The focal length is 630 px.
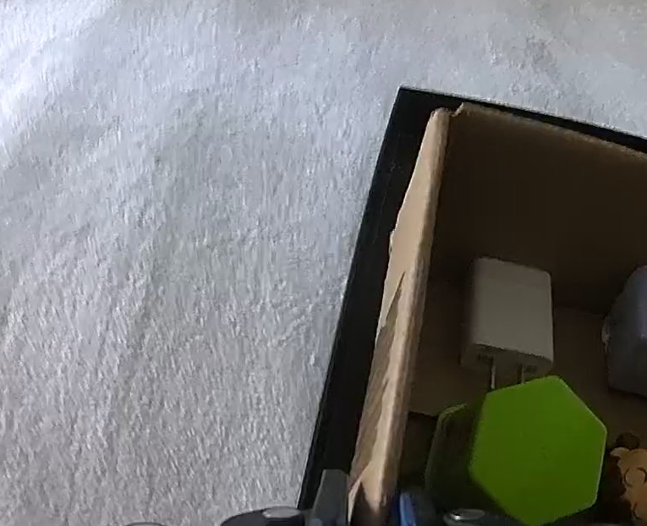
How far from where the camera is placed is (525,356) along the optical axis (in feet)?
0.775

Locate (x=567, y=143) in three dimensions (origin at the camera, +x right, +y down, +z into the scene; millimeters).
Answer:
(86, -45, 212)

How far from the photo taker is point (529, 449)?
182mm

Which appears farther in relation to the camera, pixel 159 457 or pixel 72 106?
pixel 72 106

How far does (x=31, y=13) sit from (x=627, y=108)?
0.488 meters

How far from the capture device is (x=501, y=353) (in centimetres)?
23.7

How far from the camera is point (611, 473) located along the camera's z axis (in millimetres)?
207

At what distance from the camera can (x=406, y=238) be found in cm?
19.5

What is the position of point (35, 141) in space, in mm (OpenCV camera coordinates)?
(-179, -79, 359)

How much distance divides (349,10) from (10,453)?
39.7 centimetres

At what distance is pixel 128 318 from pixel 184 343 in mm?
31

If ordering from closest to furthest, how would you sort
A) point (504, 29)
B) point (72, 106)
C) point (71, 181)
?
point (71, 181) → point (72, 106) → point (504, 29)

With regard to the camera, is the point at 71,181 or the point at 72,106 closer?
the point at 71,181

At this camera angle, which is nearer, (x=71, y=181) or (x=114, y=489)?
(x=114, y=489)

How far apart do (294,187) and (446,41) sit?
7.88 inches

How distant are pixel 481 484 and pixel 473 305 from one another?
8.8 centimetres

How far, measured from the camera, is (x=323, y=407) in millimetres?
230

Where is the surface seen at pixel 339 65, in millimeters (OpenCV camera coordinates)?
(9, -136, 420)

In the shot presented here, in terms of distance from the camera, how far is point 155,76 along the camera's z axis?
407 mm

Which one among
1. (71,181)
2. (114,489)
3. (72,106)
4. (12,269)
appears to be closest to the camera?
(114,489)

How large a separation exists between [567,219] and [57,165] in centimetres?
27.5

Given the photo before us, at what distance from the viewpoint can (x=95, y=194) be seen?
32.6cm

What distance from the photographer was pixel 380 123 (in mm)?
373
